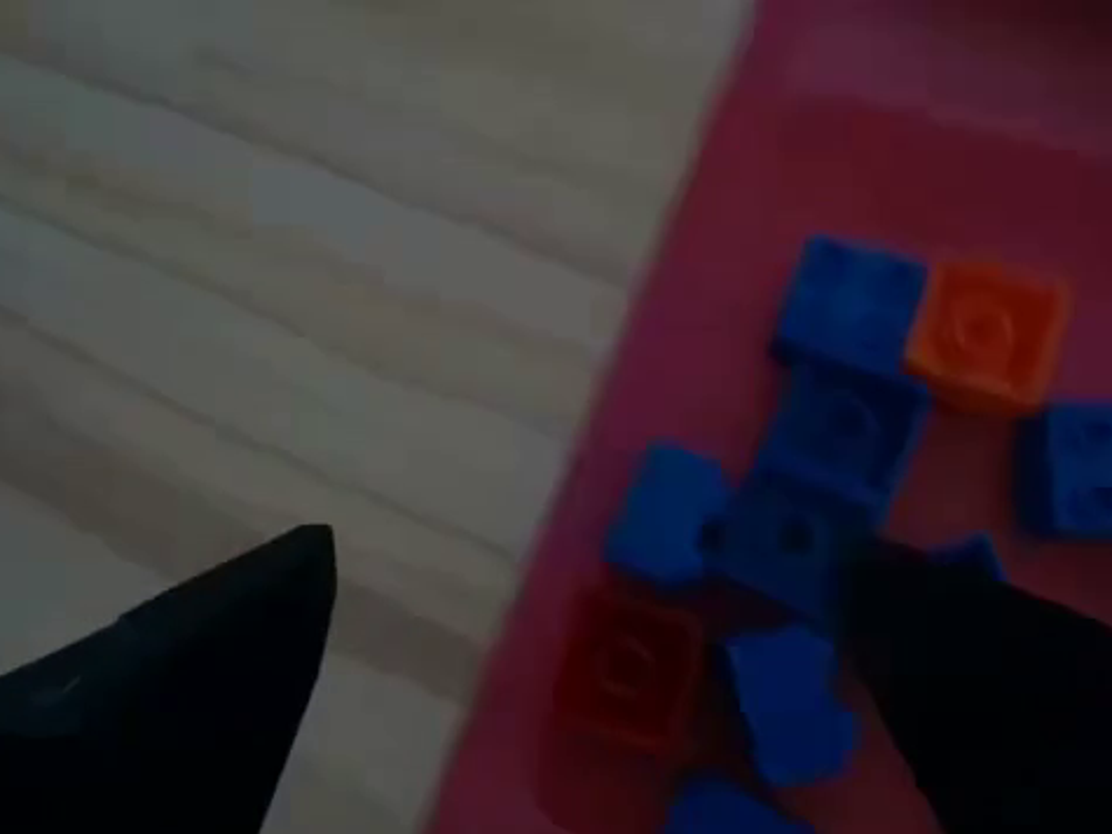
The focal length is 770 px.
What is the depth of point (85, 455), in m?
0.25
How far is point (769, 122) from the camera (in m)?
0.24
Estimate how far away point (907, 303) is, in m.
0.20
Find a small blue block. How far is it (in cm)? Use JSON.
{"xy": [680, 490], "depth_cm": 18.7}
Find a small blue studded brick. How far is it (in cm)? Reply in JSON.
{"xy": [850, 420], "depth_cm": 19.6}
